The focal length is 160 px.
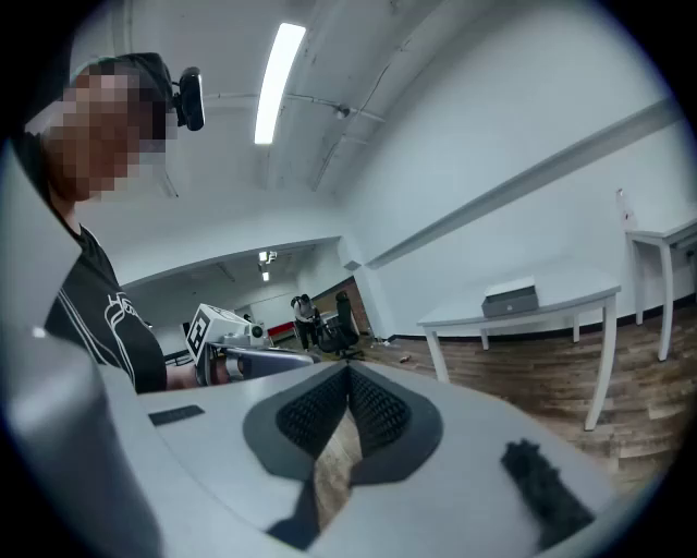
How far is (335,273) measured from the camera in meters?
4.428

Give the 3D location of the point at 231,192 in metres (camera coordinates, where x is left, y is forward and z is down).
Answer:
(2.018, 2.263, -1.460)

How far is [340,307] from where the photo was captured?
8.850 feet

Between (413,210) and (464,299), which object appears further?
(413,210)

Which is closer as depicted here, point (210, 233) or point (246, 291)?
point (210, 233)

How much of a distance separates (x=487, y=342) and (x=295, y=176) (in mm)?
3743

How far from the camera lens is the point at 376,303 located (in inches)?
115.05

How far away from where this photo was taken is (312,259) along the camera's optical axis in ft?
19.081

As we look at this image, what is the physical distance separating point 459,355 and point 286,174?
3.715 metres

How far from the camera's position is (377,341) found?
3130 mm

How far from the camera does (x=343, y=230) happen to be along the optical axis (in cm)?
315.5

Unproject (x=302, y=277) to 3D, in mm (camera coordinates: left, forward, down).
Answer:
(1789, 6040, -21)

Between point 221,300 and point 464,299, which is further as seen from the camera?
point 221,300

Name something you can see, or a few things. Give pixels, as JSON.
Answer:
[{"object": "box", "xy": [511, 300]}]

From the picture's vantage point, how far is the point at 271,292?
5758 millimetres

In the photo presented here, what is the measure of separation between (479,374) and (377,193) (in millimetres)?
2479

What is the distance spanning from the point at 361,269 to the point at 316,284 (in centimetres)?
304.2

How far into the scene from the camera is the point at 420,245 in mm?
2035
